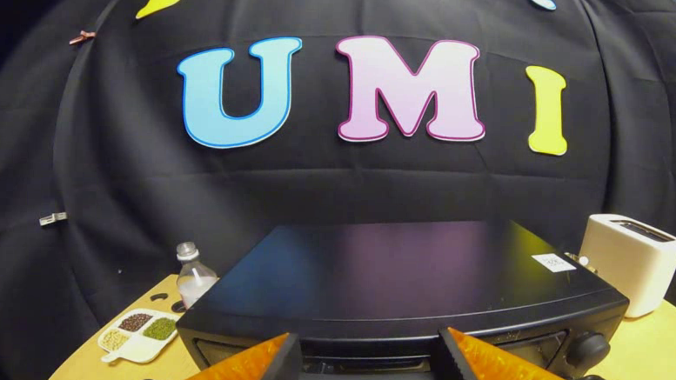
From where this photo was taken, how far away is the toaster oven at pixel (404, 282)?
A: 190 millimetres B: 364 millimetres
A
Is distance camera to the bottle at pixel (193, 275) smaller than 800 millimetres?
A: No B: Yes
B
How far back from the lens is the booth wall at pixel (370, 186)?
A: 649 millimetres B: 1048 millimetres
A
How far is the point at (500, 218) located from the toaster oven at pixel (404, 282)?
A: 1018 millimetres B: 1737 millimetres C: 597 millimetres D: 350 millimetres
C
Is the point at (440, 199) more remote from the camera than the point at (235, 362)?
A: Yes B: No
A
So how far away from us is the point at (356, 230) in this picture?
A: 192 millimetres B: 315 millimetres
B
